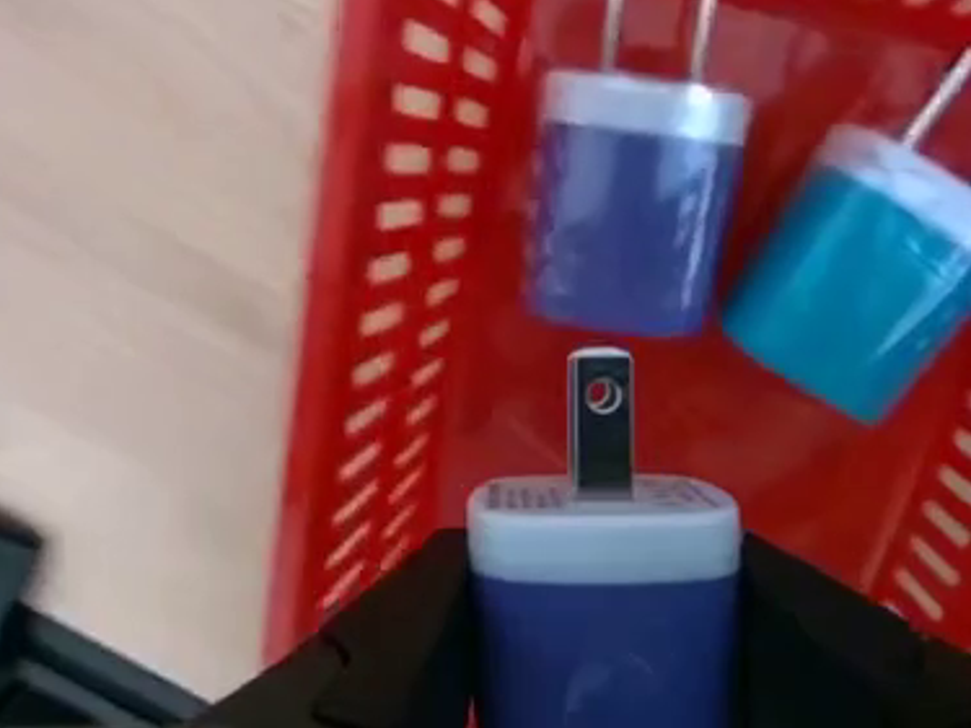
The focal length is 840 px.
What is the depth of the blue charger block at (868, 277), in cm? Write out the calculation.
Actual span ≈ 2.9 cm
Edge pixels: (779, 222), (955, 331)
Apparent span = √((955 − 779)² + (331 − 222)²) = 207 px
Depth = focal length × actual span ÷ apparent span = 840 × 2.9 ÷ 207 = 11.8 cm
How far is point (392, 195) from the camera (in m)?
0.108
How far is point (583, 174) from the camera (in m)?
0.114
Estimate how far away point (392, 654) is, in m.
0.071
